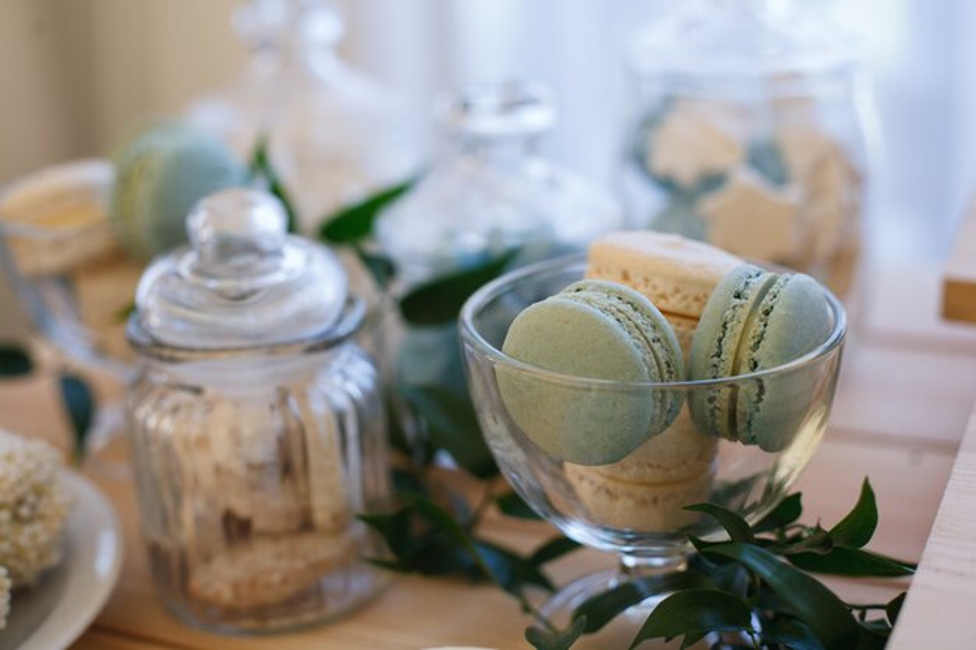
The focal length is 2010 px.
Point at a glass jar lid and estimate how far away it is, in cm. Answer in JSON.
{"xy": [240, 282], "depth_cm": 56.1}
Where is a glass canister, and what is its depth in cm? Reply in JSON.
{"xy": [254, 423], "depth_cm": 56.8}
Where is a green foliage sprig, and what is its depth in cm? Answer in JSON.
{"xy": [459, 541], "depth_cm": 58.4}
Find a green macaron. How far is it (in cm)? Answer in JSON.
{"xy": [591, 354], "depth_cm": 48.4}
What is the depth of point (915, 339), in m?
0.741
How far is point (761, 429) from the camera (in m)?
0.494
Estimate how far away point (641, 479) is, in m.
0.503
